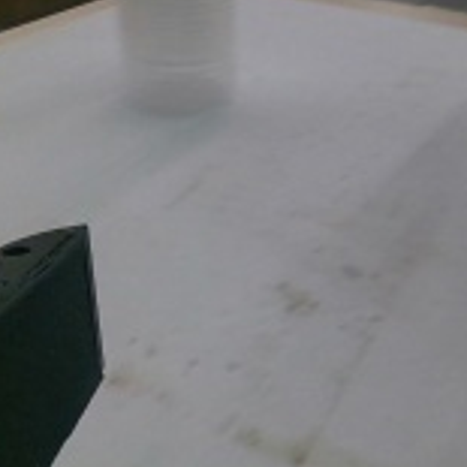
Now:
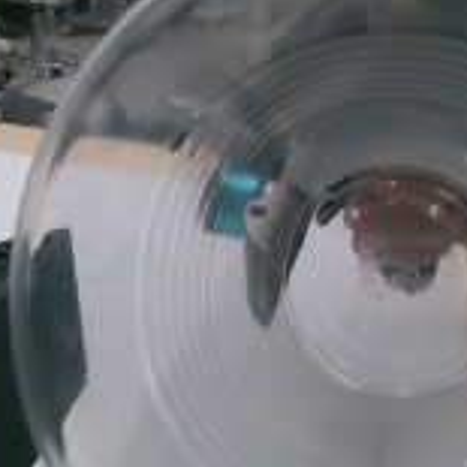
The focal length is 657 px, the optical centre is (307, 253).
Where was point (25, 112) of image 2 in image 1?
hidden
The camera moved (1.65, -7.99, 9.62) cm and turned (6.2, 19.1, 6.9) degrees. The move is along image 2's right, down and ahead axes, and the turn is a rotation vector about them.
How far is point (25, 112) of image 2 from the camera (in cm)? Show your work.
Match in image 1: hidden, so can't triangulate
Estimated depth ≈ 204.5 cm
